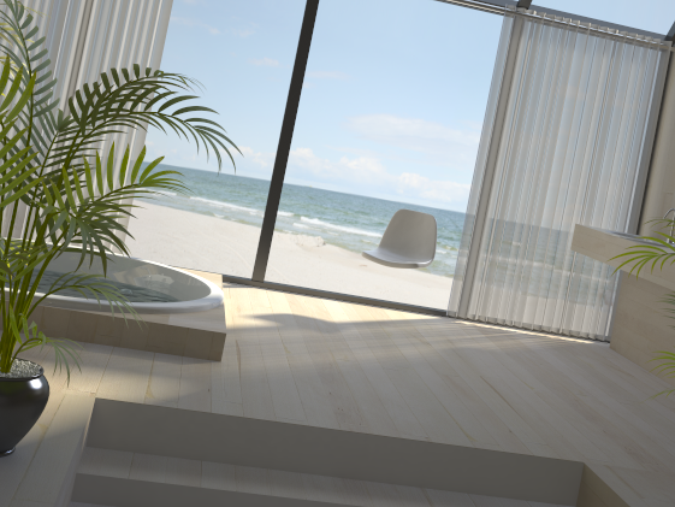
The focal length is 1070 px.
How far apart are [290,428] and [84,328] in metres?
1.16

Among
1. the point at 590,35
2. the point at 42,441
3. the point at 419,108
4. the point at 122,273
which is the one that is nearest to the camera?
the point at 42,441

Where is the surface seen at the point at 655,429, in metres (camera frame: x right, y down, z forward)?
(1.47, 0.81, 4.94)

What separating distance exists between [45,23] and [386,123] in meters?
10.9

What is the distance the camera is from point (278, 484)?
152 inches

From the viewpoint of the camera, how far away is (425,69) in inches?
669

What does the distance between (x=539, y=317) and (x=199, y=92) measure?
35.2 feet

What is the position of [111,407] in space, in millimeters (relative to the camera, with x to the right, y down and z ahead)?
(-781, 527, 3911)

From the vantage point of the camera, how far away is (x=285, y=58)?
16901 millimetres

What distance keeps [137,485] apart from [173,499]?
0.13m

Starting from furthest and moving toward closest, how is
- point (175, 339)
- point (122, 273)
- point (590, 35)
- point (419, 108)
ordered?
point (419, 108) → point (590, 35) → point (122, 273) → point (175, 339)

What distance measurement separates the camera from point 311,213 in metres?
17.2

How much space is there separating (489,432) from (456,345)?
1.84 meters

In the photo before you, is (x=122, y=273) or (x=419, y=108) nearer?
(x=122, y=273)

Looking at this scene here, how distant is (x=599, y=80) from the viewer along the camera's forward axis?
274 inches

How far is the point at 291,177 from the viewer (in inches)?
676

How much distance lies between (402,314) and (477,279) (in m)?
0.56

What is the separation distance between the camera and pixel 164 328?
471cm

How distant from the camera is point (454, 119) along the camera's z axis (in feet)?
55.9

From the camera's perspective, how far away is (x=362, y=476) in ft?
13.3

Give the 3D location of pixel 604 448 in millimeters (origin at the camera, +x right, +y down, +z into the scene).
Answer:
(1102, 801, 4428)

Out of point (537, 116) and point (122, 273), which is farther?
point (537, 116)

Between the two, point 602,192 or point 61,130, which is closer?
point 61,130
